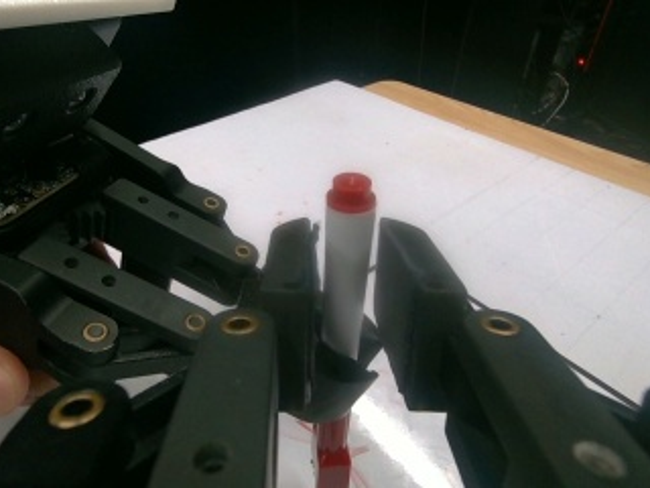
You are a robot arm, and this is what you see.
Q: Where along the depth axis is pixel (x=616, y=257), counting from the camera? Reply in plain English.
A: The distance from the camera to pixel (x=616, y=257) is 297 millimeters.
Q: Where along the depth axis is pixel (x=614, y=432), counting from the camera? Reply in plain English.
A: The distance from the camera to pixel (x=614, y=432) is 54 millimeters.
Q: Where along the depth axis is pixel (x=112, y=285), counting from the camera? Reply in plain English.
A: The distance from the camera to pixel (x=112, y=285) is 94 millimeters.
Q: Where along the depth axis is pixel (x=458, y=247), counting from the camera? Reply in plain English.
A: The distance from the camera to pixel (x=458, y=247) is 306 millimeters.
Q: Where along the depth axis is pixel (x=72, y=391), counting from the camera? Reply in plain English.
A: The distance from the camera to pixel (x=72, y=391) is 61 millimeters.
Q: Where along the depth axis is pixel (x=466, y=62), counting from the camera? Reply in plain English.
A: The distance from the camera to pixel (x=466, y=62) is 1399 millimeters.
